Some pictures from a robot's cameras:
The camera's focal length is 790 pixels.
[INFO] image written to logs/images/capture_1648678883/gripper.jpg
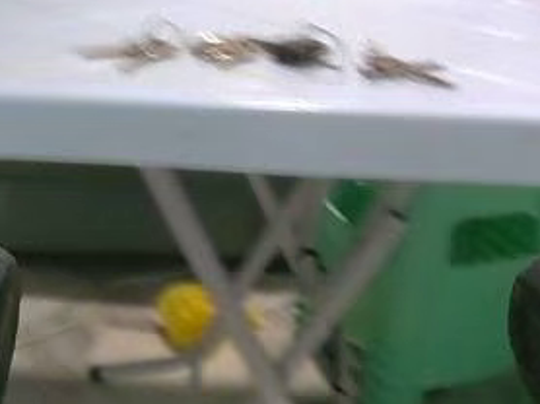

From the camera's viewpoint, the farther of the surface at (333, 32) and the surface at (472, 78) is the surface at (333, 32).
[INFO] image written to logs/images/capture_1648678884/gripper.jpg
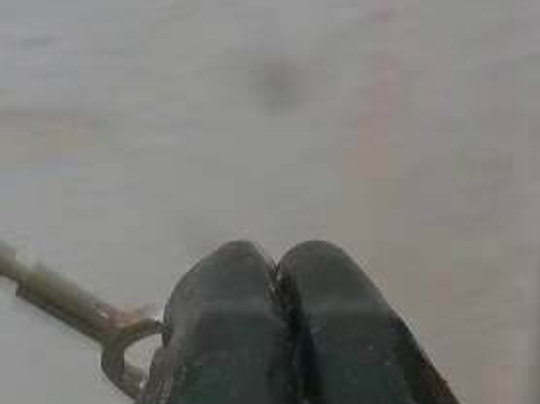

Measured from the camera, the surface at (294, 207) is 10.2 in away.
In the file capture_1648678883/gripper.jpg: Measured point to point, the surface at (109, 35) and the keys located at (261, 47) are 4.3 in apart.
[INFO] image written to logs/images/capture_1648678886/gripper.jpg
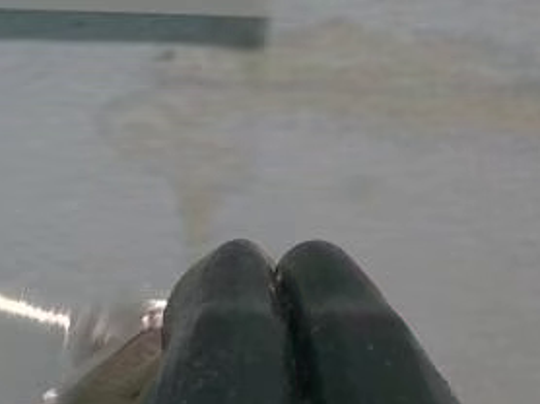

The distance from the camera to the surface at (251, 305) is 3.0 in.
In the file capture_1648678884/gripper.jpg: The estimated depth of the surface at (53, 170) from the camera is 10.5 in.
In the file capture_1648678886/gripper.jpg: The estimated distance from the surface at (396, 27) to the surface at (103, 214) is 5.0 in.
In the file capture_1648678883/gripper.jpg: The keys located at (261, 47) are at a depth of 21.6 in.
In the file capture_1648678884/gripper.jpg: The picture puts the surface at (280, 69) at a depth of 9.3 in.
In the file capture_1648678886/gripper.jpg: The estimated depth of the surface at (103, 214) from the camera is 11.4 in.
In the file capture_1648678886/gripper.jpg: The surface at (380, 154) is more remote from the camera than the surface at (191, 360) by 7.3 in.
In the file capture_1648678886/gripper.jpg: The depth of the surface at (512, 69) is 9.1 in.
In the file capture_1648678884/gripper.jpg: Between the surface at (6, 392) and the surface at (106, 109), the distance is 5.6 in.
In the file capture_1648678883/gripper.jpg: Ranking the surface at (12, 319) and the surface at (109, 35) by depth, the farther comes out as the surface at (109, 35).
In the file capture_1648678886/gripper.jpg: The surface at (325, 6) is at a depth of 9.2 in.
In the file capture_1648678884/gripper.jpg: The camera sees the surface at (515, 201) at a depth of 9.7 in.
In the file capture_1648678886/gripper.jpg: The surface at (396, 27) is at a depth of 9.2 in.
